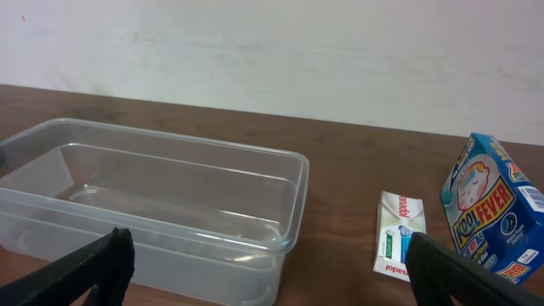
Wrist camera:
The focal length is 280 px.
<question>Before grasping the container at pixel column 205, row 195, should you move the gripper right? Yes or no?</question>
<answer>No</answer>
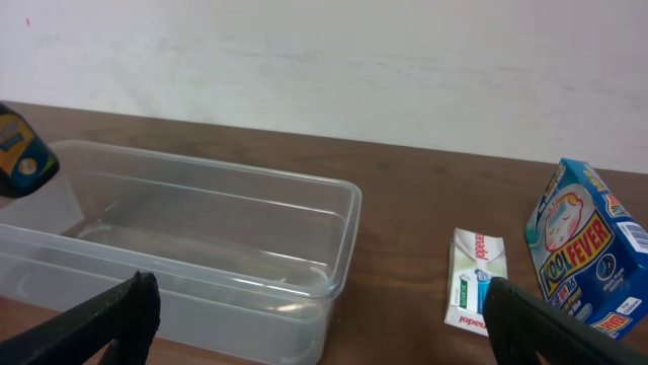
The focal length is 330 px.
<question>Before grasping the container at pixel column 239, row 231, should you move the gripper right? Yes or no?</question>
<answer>No</answer>
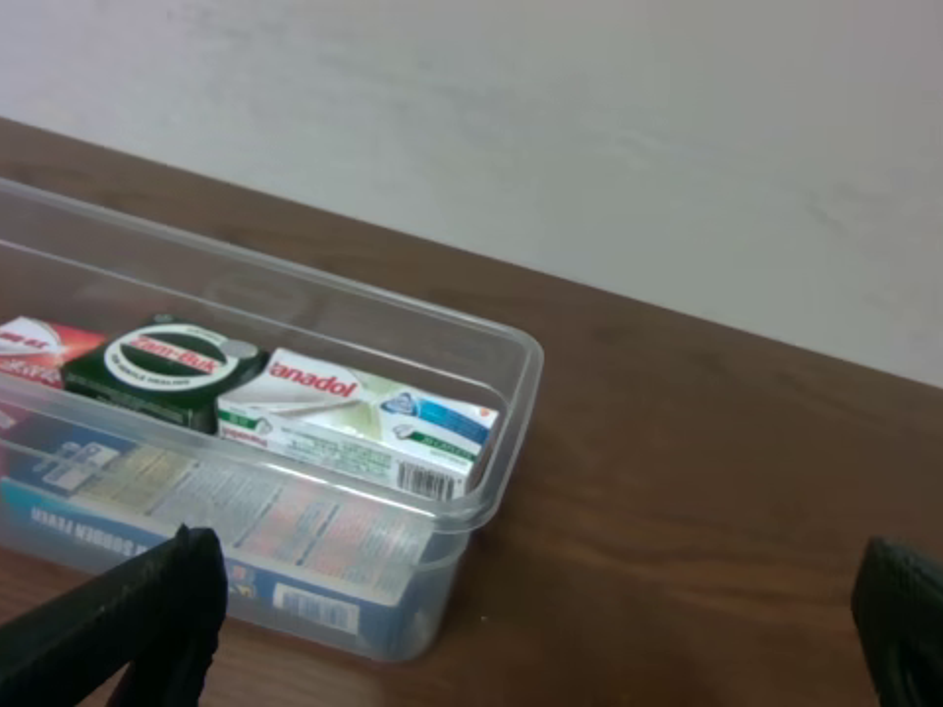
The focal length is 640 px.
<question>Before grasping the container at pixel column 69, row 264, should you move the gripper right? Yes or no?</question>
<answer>No</answer>
